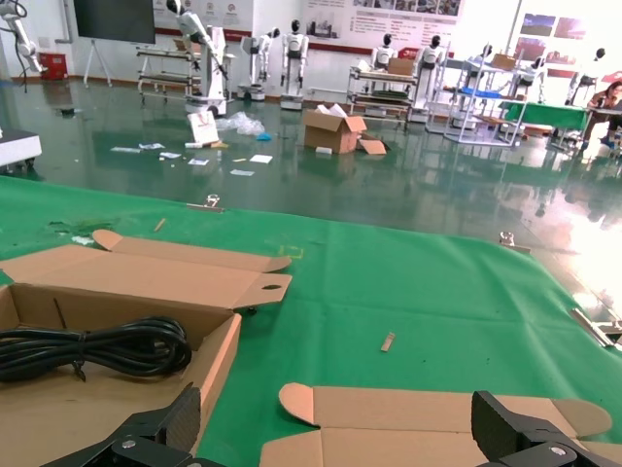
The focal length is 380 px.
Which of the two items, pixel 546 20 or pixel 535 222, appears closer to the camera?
pixel 535 222

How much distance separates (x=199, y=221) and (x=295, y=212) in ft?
6.284

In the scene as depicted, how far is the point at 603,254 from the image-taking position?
2.521m

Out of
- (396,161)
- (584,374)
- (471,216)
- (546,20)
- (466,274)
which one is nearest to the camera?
(584,374)

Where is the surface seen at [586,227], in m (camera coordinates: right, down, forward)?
(2.138, -0.070, 2.945)

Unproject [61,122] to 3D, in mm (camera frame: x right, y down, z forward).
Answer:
(-2676, -1213, 4009)

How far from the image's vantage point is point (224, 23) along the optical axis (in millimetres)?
5618

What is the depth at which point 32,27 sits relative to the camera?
214.36 inches

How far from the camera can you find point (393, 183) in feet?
11.078

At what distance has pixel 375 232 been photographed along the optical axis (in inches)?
28.18

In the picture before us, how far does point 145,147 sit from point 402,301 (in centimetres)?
355.5

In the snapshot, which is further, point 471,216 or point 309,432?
point 471,216

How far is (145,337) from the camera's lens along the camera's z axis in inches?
14.17

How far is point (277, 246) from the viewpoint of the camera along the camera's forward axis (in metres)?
0.636

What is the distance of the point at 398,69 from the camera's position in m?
5.321

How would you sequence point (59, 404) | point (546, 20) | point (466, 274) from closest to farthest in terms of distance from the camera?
point (59, 404)
point (466, 274)
point (546, 20)

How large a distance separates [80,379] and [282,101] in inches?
231.15

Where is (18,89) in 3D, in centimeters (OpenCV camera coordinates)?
(-398.0, -197.7, 509.4)

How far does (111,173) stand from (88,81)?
4220mm

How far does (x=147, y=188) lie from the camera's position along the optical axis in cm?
268.8

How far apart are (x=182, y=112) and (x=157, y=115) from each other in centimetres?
35.6

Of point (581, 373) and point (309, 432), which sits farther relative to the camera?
point (581, 373)

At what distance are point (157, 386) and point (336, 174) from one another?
3179mm
